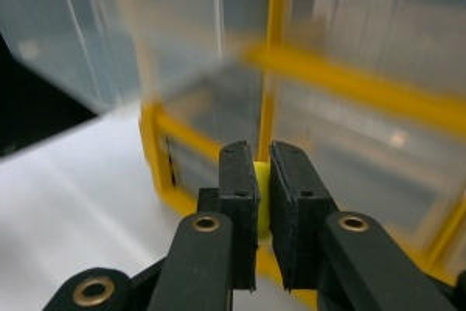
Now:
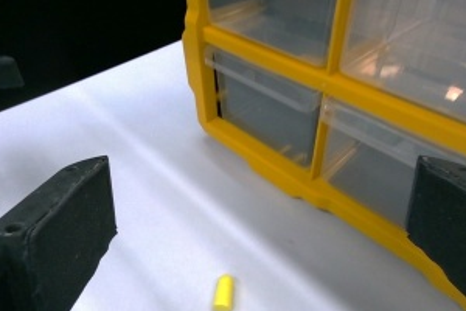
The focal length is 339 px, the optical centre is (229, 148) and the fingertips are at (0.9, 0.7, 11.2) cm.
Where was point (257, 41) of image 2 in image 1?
[205, 133]
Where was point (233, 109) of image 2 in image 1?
[186, 183]
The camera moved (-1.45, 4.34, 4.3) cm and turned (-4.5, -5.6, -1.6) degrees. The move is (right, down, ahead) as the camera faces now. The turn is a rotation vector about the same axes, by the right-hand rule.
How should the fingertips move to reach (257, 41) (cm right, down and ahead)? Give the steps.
Same point in image 1: (205, 133)
Lens distortion: small
Corrected for the turn = (205, 133) rotated by (4.5, 5.6, 1.6) degrees = (239, 106)
Disparity in y = 106 - 41 = 65 px
Pixels from centre = 106 - 148 = -42 px
Depth = (focal length · move down - pixels from centre · move ahead) / disparity = (339 · 4.34 - (-42) · 4.3) / 65 = (1471.26 - (-180.6)) / 65 = 1651.86 / 65 = 25.4 cm
Right of the camera = (x - centre x) · depth / focal length = (257 - 229) · 25.4 / 339 = 2.1 cm
Down from the camera = (y - centre y) · depth / focal length = (41 - 148) · 25.4 / 339 = -8.0 cm
From the fingertips = (right, down, depth) - fingertips = (2.1, -8.0, 25.4) - (0.9, 0.7, 11.2) = (1.2, -8.7, 14.2) cm
Between the fingers? no
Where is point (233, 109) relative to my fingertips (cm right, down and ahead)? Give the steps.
Same point in image 1: (186, 183)
Lens distortion: small
Corrected for the turn = (186, 183) rotated by (4.5, 5.6, 1.6) degrees = (219, 155)
Disparity in y = 155 - 109 = 46 px
Pixels from centre = 155 - 148 = 7 px
Depth = (focal length · move down - pixels from centre · move ahead) / disparity = (339 · 4.34 - 7 · 4.3) / 46 = (1471.26 - 30.1) / 46 = 1441.16 / 46 = 31.3 cm
Right of the camera = (x - centre x) · depth / focal length = (233 - 229) · 31.3 / 339 = 0.4 cm
Down from the camera = (y - centre y) · depth / focal length = (109 - 148) · 31.3 / 339 = -3.6 cm
From the fingertips = (right, down, depth) - fingertips = (0.4, -3.6, 31.3) - (0.9, 0.7, 11.2) = (-0.5, -4.3, 20.1) cm
Between the fingers? no
